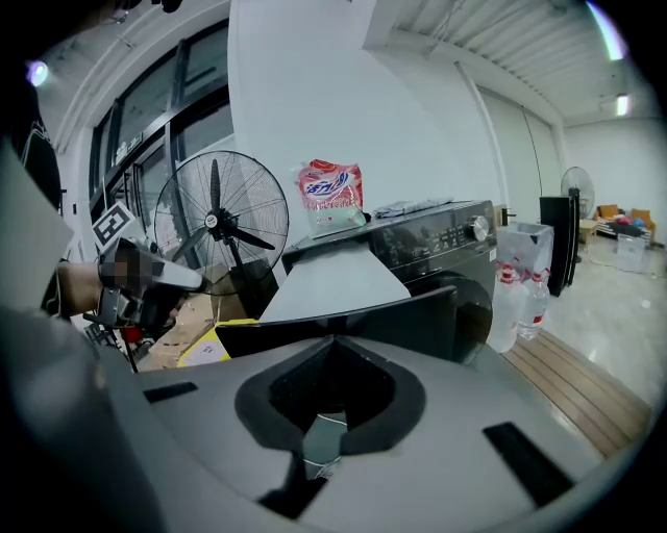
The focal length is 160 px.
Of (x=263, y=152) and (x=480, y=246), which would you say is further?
(x=263, y=152)

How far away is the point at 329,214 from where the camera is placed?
0.43m

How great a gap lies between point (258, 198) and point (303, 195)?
48.3 centimetres

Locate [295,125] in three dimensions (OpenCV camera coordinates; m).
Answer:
(-0.272, -0.959, 0.873)

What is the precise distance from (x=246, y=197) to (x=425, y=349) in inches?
39.16

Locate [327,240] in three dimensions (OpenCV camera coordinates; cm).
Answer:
(-1.6, -5.1, 36.3)

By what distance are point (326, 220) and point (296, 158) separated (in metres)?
0.81

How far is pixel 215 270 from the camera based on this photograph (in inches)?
42.53

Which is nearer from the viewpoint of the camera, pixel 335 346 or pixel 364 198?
pixel 335 346

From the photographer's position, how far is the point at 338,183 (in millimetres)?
461

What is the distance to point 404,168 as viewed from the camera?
1008 mm

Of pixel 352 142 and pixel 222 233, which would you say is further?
pixel 352 142

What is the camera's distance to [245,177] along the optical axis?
759 millimetres

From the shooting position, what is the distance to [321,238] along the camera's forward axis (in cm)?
42.1

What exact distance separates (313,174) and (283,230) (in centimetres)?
42.8

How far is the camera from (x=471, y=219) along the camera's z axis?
32.2 cm

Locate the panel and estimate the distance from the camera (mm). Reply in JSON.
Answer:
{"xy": [339, 284], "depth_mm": 216}

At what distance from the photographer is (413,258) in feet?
1.08
